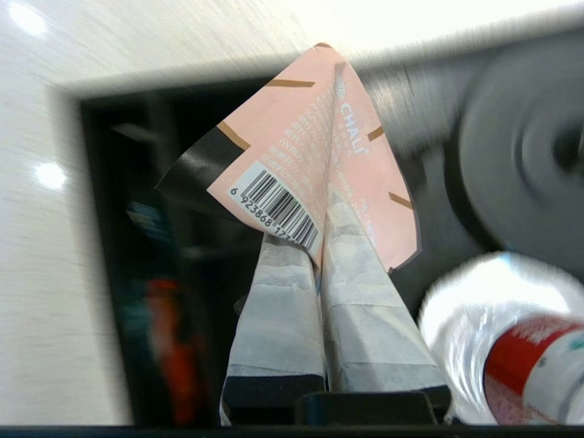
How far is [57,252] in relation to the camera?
0.878ft

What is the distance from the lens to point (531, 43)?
25.6cm

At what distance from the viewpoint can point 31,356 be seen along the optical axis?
26.2 centimetres

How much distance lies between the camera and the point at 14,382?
261mm

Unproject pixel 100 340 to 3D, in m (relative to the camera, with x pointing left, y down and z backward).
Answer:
(0.135, 0.086, -0.268)

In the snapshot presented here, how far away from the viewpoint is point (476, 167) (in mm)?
251

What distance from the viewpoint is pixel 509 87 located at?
0.251m

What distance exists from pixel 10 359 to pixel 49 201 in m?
0.114

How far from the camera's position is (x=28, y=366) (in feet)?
0.858

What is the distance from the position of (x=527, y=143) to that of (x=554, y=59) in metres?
0.060

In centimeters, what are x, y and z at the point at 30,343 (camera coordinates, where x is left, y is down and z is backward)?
(18.3, 8.7, -26.3)

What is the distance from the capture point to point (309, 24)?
0.272m

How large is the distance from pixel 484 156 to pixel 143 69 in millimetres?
233

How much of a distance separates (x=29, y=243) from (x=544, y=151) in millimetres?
345

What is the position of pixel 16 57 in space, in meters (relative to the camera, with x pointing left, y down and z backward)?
(0.199, -0.117, -0.273)

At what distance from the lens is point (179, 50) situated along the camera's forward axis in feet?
0.891

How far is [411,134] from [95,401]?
281mm

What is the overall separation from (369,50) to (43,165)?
0.241 m
